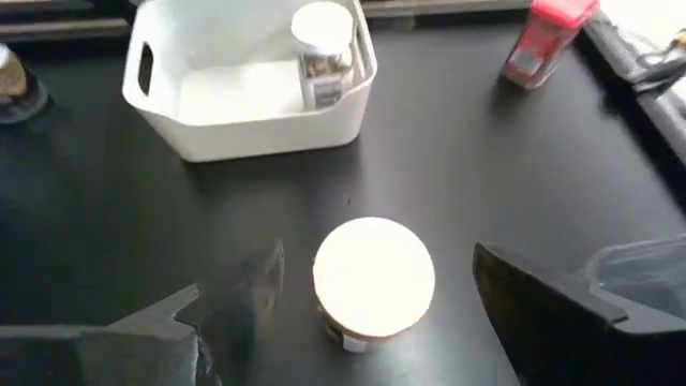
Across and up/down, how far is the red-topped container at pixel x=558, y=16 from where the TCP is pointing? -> 0.197 metres to the right and 0.103 metres up.
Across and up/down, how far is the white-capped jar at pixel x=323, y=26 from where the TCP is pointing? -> 0.029 metres to the left and 0.086 metres up.
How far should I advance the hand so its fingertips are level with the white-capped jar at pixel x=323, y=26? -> 0.208 metres.
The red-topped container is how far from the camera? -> 0.336 metres.
